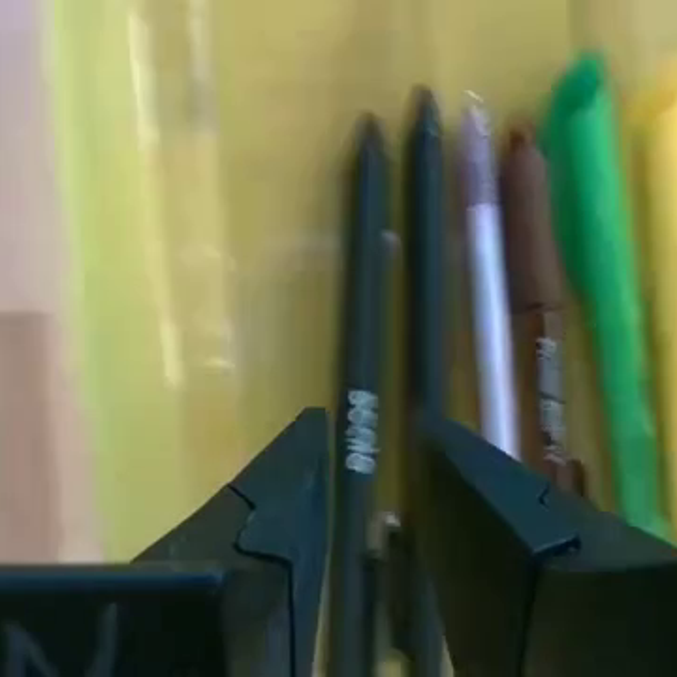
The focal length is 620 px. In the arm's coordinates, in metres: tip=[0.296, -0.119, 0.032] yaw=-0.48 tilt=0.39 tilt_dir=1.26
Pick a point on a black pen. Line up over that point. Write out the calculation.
Black pen: pixel (356, 414)
Where the gripper would land: (378, 421)
Gap right in the picture ≈ -0.005 m
Gap up in the picture ≈ 0.001 m
Picture right, in the arm's axes = (cos(yaw), sin(yaw)) = (cos(-0.48), sin(-0.48)) = (0.887, -0.462)
Picture up, in the arm's axes = (-sin(yaw), cos(yaw)) = (0.462, 0.887)
Move = gap right * picture right + gap up * picture up = -0.005 * (0.887, -0.462) + 0.001 * (0.462, 0.887) = (-0.004, 0.003) m
Goal = tip + move = (0.296, -0.119) + (-0.004, 0.003) = (0.292, -0.116) m
Length of the move = sqrt((-0.004)^2 + 0.003^2) = 0.005 m
Lined up already (within 0.02 m)? 0.005 < 0.02, so yes
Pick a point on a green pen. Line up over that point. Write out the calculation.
Green pen: pixel (595, 228)
Where the gripper would land: (378, 421)
Gap right in the picture ≈ 0.048 m
Gap up in the picture ≈ 0.043 m
Picture right, in the arm's axes = (cos(yaw), sin(yaw)) = (cos(-0.48), sin(-0.48)) = (0.887, -0.462)
Picture up, in the arm's axes = (-sin(yaw), cos(yaw)) = (0.462, 0.887)
Move = gap right * picture right + gap up * picture up = 0.048 * (0.887, -0.462) + 0.043 * (0.462, 0.887) = (0.062, 0.016) m
Goal = tip + move = (0.296, -0.119) + (0.062, 0.016) = (0.358, -0.103) m
Length of the move = sqrt(0.062^2 + 0.016^2) = 0.064 m
Lined up already (within 0.02 m)? 0.064 >= 0.02, so no
